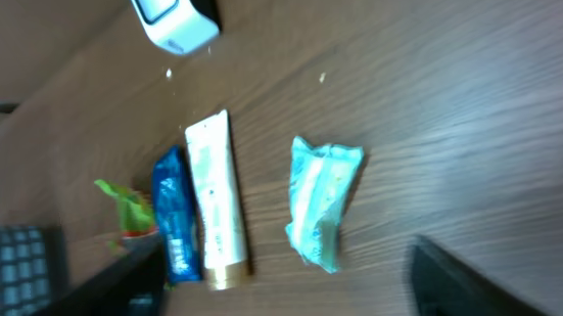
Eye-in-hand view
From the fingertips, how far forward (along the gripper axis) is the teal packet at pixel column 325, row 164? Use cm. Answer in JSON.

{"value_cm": 20.7}

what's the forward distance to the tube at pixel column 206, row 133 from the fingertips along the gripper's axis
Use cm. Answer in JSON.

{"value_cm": 32.9}

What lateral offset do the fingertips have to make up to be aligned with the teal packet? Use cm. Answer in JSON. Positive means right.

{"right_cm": 3.6}

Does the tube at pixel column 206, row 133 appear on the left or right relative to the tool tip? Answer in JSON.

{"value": "left"}

